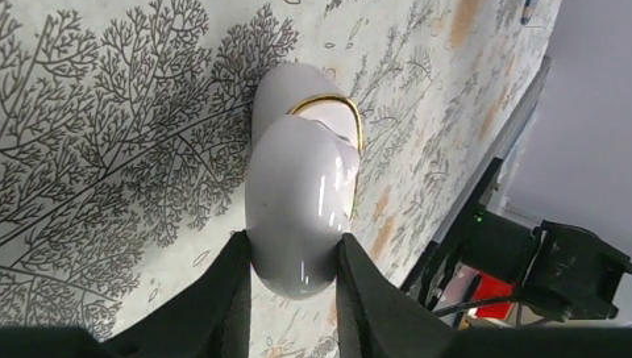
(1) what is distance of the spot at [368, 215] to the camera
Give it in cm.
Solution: 30.3 centimeters
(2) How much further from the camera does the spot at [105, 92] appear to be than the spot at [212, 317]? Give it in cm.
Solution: 2.2 centimeters
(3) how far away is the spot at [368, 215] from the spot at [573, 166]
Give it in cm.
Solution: 66.3 centimeters
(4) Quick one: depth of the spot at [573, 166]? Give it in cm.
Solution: 85.8 centimeters
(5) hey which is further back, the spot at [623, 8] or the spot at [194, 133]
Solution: the spot at [623, 8]
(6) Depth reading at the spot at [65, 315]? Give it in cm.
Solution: 12.6 centimeters
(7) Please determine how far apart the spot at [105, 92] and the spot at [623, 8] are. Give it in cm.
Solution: 73.4 centimeters
